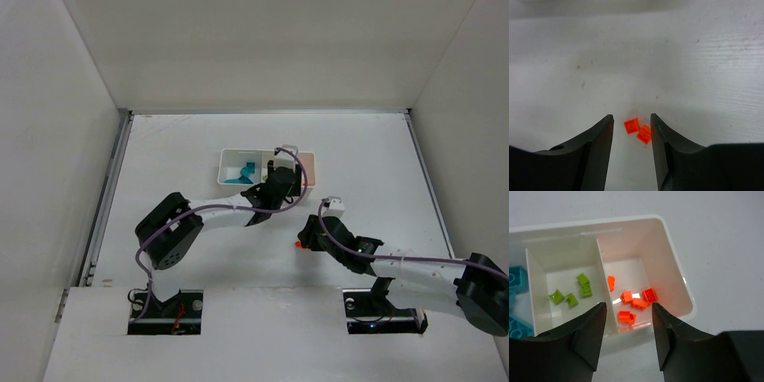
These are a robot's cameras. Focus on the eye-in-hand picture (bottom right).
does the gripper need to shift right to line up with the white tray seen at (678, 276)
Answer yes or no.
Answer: Yes
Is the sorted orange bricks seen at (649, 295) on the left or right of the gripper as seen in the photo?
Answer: right
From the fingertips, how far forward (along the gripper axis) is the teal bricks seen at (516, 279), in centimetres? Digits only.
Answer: 7
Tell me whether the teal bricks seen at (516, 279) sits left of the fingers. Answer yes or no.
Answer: Yes
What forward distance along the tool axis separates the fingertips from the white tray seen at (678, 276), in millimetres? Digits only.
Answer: 50
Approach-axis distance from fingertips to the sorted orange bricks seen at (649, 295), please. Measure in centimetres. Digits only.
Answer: 7
